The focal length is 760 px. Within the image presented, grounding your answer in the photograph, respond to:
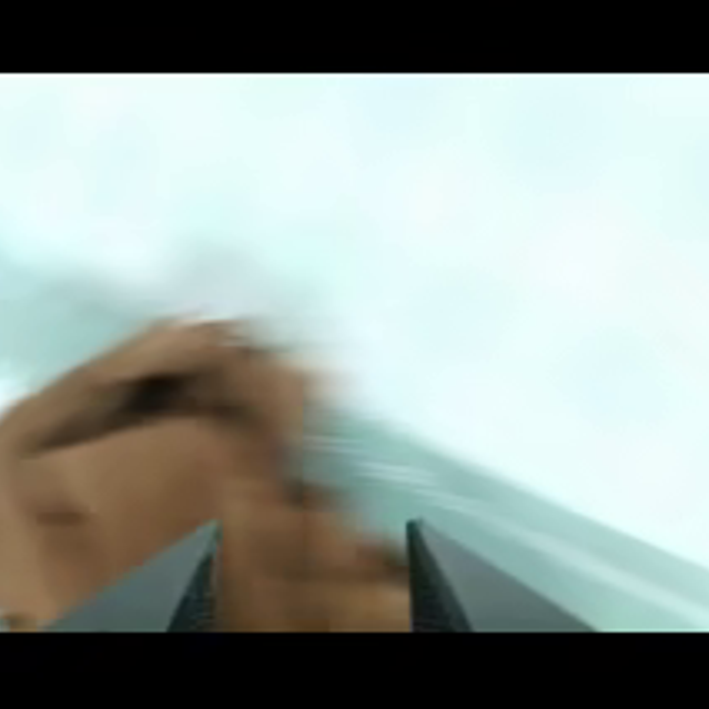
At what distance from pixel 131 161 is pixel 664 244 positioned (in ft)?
0.96

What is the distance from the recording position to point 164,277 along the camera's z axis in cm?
43.2

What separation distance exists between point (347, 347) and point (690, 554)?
0.18 metres

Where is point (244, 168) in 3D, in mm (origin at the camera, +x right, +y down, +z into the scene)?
(-59, -100, 412)

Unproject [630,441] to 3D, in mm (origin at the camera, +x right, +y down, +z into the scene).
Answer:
(115, 36, 326)

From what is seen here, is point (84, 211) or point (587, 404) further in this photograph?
point (84, 211)

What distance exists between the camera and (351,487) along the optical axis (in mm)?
376

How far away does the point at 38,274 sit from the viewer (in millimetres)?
475

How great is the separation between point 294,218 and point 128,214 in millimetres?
113

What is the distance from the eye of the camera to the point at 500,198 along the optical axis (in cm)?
35.2

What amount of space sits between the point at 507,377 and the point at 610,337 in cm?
4.6

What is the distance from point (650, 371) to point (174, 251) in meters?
0.26

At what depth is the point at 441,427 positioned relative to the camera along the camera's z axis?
1.179ft

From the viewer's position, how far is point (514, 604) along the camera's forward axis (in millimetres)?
142

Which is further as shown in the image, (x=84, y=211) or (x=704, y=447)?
(x=84, y=211)

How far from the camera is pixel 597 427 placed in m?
0.33

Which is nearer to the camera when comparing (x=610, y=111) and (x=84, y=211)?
(x=610, y=111)

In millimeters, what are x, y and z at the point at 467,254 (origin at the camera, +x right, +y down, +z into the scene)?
(52, -46, 357)

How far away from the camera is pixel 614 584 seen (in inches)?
12.83

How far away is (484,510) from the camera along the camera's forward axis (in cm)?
34.9

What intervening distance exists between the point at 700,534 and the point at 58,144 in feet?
1.37
